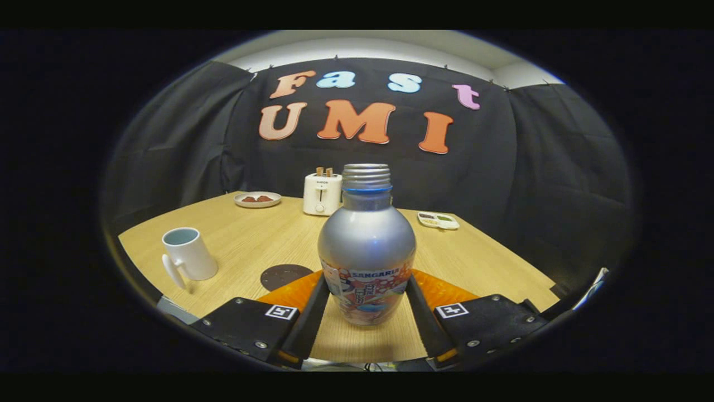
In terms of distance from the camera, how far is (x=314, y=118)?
0.867 m

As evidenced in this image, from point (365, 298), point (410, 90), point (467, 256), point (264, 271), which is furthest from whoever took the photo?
point (410, 90)

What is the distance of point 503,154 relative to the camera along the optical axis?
0.772m

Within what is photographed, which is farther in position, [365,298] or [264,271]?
[264,271]

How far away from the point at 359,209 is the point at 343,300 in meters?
0.085

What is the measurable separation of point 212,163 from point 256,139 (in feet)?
1.177

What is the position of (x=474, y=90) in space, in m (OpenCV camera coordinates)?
(0.699, -0.810, 0.710)

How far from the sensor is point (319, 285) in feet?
0.389

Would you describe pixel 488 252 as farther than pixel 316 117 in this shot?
No

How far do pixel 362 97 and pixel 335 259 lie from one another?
0.999 meters

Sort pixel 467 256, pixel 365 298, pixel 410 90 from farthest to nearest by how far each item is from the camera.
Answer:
pixel 410 90 > pixel 467 256 > pixel 365 298

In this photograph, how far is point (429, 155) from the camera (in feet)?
2.799

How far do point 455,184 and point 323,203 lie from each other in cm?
68.5

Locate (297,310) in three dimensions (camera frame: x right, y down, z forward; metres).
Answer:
(-0.035, 0.066, 0.076)

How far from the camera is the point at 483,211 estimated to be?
0.866 m

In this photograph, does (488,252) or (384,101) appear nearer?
(488,252)

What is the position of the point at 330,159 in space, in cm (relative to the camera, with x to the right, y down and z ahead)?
(-16.8, -27.2, 91.5)

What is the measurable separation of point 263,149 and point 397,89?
0.896m

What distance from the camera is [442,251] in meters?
0.463

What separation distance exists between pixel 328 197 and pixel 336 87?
748 mm

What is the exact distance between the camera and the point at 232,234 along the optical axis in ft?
1.297

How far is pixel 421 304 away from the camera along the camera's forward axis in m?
0.090

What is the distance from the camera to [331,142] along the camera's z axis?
0.892 metres
